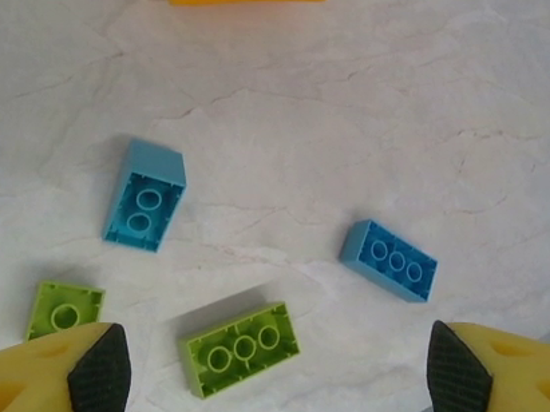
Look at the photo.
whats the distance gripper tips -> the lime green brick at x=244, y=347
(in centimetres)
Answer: 22.0 centimetres
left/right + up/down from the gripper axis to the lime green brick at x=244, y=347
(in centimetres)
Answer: left: 1.8 centimetres, then down: 15.8 centimetres
